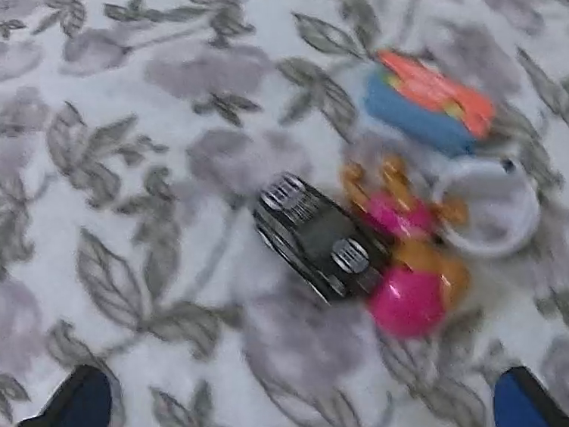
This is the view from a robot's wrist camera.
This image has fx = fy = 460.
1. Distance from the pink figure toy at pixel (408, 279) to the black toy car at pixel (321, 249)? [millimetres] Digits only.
36
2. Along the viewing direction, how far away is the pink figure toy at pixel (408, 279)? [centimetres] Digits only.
17.7
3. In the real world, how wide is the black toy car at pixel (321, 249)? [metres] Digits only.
0.032
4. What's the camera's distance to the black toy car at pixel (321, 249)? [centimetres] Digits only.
17.8
